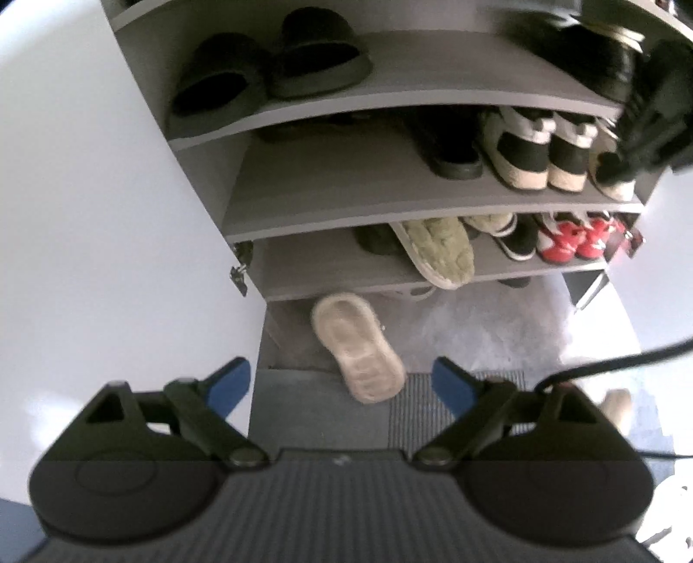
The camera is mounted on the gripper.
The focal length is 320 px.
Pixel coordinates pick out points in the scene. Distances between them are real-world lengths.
**How much distance lies between point (403, 225) and point (523, 173), point to point? Tell me briefly.**
0.203 m or so.

**does point (523, 173) exceed 0.2 m in distance from the camera**
Yes.

**Could you figure out which of point (561, 506) and point (200, 72) is farther away? Tell me briefly.**
Point (200, 72).

